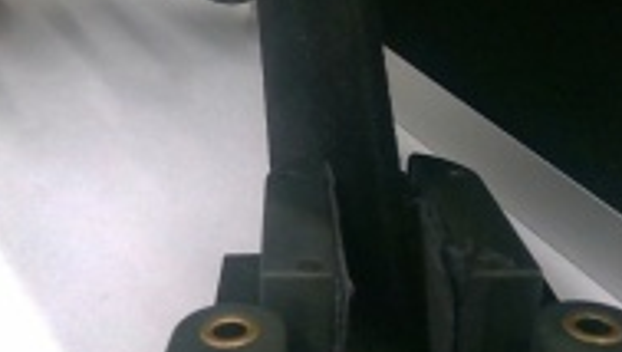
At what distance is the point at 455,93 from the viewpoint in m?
0.162

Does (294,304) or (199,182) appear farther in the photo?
(199,182)

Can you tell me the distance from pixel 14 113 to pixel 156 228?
2.44 inches

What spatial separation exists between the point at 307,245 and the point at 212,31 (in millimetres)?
151

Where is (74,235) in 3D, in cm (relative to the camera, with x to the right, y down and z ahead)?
(-5.7, 1.4, 17.1)

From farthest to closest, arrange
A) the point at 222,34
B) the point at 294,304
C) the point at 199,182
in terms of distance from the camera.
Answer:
1. the point at 222,34
2. the point at 199,182
3. the point at 294,304

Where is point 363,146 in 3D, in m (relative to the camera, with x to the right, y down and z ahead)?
(0.007, -0.004, 0.089)

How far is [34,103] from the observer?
201 millimetres

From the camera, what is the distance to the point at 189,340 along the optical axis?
0.221ft

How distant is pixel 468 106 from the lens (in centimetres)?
16.1

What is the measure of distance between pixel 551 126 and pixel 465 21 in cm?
2.8

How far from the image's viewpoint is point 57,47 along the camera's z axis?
0.216m

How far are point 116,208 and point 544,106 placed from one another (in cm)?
10.2

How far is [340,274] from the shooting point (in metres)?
0.074

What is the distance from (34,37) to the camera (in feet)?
0.722

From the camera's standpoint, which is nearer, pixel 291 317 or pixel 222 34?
pixel 291 317

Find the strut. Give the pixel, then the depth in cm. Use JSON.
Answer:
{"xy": [317, 18], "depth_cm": 8.9}

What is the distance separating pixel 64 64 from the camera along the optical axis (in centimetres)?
21.1
